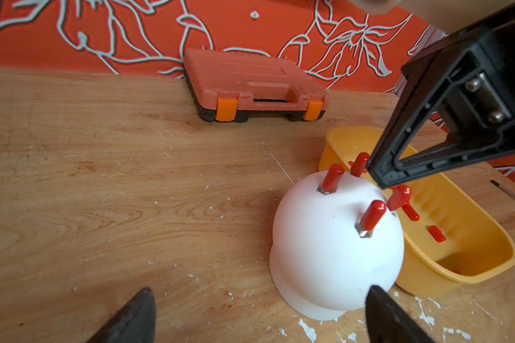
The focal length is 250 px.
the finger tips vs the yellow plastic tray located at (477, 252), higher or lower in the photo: lower
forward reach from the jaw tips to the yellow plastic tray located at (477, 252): 17 cm
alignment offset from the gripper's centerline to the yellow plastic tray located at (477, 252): right 28 cm and down 16 cm
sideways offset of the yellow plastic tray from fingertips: right 28 cm
